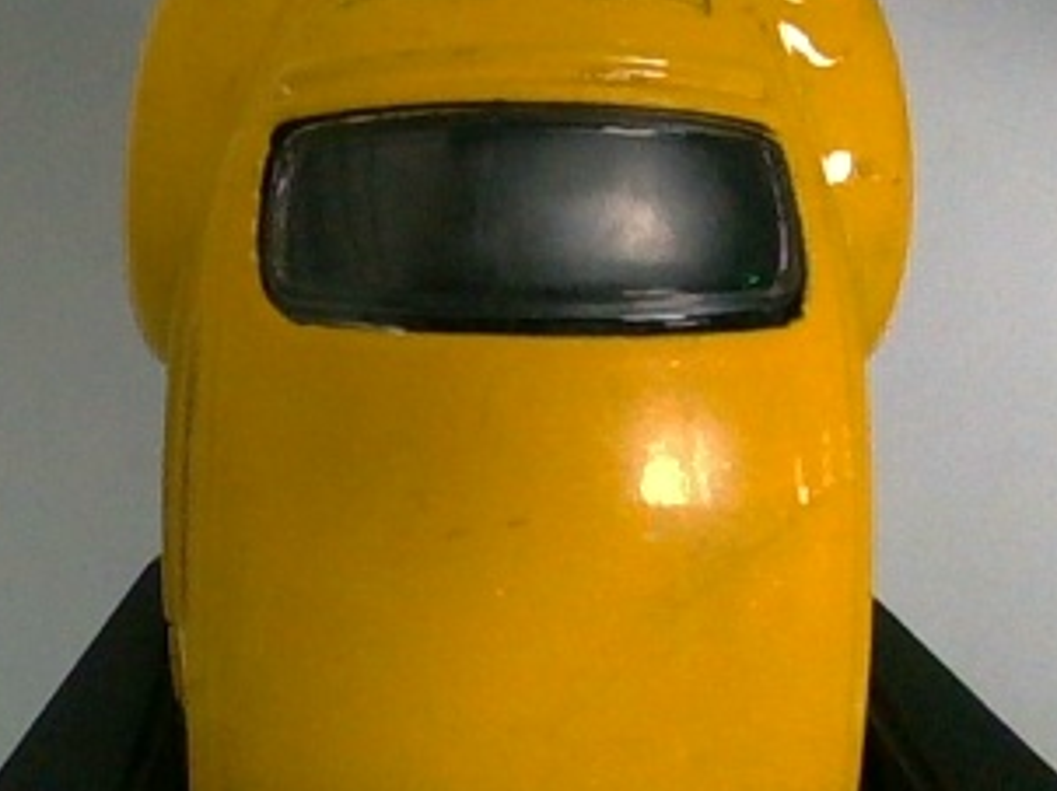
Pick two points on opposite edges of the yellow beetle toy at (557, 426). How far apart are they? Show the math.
Physical size: about 3.6 cm
Edge pixels: (171, 430), (867, 423)
Size in pixels = sqrt((867 - 171)^2 + (430 - 423)^2) = 696 px
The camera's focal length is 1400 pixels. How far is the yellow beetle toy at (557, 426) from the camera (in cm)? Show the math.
Distance = focal length * physical size / size in pixels = 1400 * 3.6 / 696 = 7.2 cm
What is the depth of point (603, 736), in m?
0.07
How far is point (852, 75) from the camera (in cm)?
8.0
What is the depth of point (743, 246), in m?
0.07
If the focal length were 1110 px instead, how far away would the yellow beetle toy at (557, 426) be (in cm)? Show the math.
Distance = focal length * physical size / size in pixels = 1110 * 3.6 / 696 = 5.7 cm
